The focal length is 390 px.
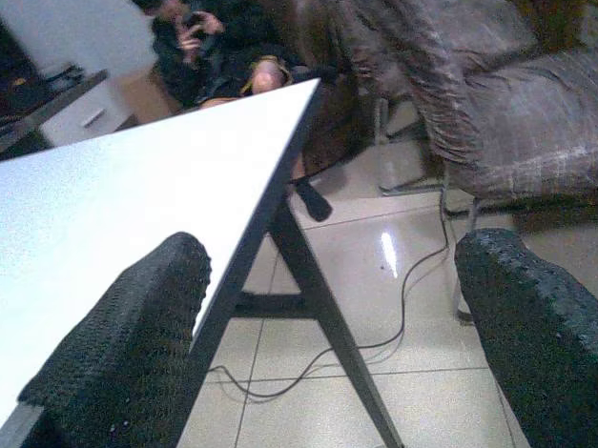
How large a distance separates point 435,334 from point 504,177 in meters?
0.39

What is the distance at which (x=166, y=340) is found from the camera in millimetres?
75

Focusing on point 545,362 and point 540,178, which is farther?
point 540,178

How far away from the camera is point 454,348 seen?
85.7 cm

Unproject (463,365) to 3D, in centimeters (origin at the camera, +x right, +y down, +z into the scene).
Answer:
(35.0, 30.3, 82.9)

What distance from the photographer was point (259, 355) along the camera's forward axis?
1016 millimetres

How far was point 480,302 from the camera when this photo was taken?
0.299 ft

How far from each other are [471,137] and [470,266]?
25.97 inches

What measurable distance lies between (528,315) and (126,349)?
70 mm

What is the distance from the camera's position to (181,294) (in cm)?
8.5

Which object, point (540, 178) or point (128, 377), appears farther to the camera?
point (540, 178)

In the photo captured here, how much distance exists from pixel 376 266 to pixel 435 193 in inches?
12.43

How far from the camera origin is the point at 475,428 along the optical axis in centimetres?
75.1

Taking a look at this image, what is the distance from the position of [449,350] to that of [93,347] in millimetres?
914

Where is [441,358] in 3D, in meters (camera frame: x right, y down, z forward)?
(0.312, 0.297, 0.853)

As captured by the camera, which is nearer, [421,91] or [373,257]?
[421,91]

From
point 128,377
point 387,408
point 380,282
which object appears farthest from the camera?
point 380,282

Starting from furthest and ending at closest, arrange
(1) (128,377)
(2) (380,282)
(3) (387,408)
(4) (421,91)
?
(2) (380,282) > (3) (387,408) > (4) (421,91) > (1) (128,377)

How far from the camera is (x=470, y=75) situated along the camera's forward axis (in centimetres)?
89.6

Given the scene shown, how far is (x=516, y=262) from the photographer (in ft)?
0.25

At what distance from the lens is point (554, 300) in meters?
0.07

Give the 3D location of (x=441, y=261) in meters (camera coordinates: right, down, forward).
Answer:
(0.372, 0.099, 1.020)

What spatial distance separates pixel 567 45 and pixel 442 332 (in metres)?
0.70
